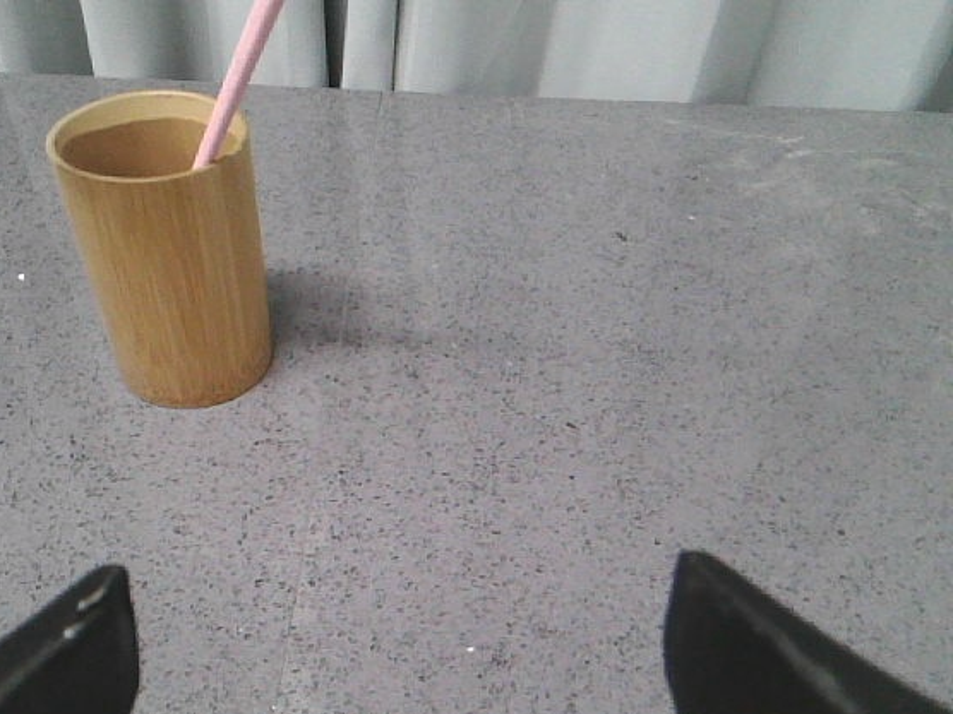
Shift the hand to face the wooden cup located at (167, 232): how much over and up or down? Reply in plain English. For the TCP to aim directly at the wooden cup located at (167, 232), the required in-plane correction is 99 mm left and 11 mm up.
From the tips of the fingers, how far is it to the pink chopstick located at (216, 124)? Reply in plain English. Measured from the fingertips, the pink chopstick located at (216, 124) is 259 mm away.
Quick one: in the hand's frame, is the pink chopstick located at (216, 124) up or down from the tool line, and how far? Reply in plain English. The TCP, moving up or down in the gripper frame to center on the pink chopstick located at (216, 124), needs to go 53 mm up.
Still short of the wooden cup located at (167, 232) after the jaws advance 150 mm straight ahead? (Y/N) Y
